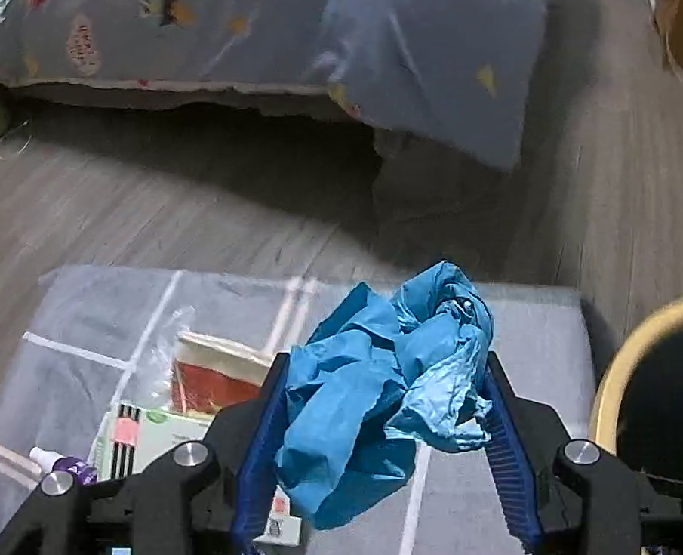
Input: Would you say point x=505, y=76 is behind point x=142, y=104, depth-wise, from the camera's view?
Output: No
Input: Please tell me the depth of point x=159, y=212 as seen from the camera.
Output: Approximately 0.861 m
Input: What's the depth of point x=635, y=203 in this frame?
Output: Approximately 0.720 m
